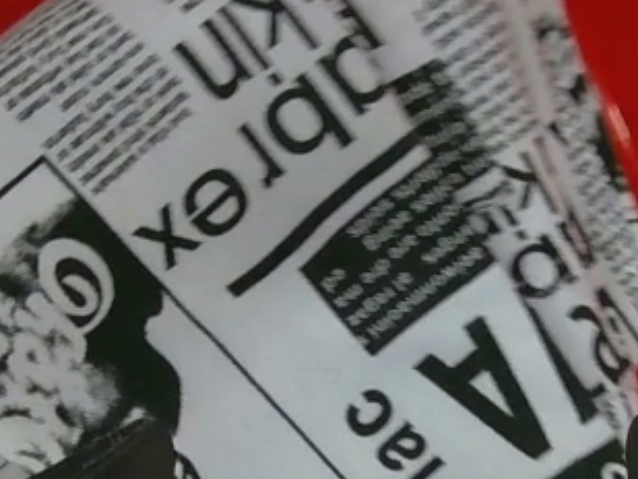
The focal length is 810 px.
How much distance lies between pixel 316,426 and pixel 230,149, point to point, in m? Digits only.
0.088
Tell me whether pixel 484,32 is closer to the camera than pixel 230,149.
nope
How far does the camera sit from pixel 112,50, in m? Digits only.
0.216
